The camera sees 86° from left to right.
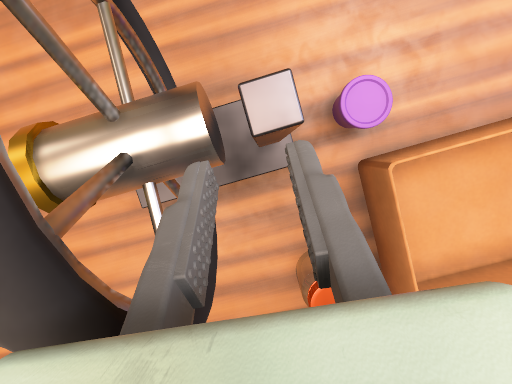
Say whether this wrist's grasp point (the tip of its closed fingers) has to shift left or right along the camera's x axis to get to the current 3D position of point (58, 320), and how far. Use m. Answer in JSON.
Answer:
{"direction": "left", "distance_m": 0.046}

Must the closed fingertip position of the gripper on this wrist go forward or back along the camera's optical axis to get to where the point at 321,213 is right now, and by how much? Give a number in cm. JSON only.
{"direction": "back", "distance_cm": 5.6}

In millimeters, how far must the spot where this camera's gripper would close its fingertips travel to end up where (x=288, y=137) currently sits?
228

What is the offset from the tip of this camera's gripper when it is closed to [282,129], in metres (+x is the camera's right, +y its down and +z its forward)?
(0.017, -0.014, 0.015)

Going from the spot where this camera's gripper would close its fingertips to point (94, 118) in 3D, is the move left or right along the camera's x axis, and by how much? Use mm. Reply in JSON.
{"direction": "left", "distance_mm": 82}

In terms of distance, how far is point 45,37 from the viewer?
0.338 feet

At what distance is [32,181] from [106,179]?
0.056 meters

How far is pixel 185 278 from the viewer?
0.235 ft

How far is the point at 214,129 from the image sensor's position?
0.522 feet

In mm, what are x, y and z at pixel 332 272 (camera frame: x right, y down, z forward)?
(19, 20, 66)

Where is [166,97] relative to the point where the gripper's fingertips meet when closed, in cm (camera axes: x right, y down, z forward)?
(-4.3, -2.8, 0.6)

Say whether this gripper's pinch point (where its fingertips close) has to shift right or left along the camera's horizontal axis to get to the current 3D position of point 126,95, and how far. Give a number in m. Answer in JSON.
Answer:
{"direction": "left", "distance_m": 0.072}

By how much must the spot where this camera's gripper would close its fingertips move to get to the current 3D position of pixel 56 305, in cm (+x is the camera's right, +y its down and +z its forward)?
(-4.6, 4.8, -6.6)

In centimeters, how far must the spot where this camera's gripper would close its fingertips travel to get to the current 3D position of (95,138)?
7.8

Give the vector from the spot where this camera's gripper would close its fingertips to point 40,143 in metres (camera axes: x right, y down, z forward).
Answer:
(-0.109, -0.005, 0.008)

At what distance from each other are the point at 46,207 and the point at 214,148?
9.7cm

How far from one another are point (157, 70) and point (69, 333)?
20.6 cm

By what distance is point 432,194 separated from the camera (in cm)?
38.4

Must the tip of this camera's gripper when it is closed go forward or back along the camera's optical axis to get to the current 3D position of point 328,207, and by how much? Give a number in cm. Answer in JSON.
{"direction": "back", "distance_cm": 5.5}

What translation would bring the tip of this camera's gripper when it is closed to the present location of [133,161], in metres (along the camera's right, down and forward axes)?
(-0.060, 0.005, 0.007)
